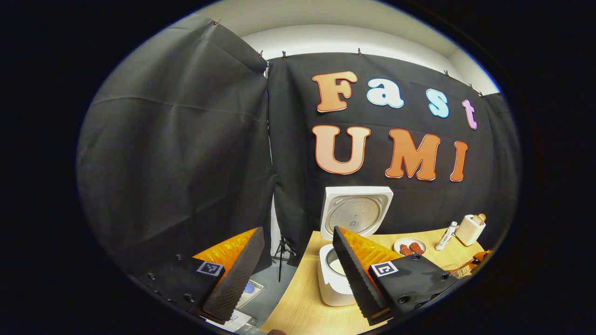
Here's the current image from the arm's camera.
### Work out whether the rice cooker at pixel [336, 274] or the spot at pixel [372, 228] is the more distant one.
The spot at pixel [372, 228]

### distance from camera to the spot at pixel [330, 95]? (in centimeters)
78.2 cm

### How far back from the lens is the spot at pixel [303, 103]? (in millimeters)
859 mm

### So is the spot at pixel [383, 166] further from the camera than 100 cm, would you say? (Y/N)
N

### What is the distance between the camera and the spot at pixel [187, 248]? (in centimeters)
31.7 cm

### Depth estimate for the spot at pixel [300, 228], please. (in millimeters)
1031 mm

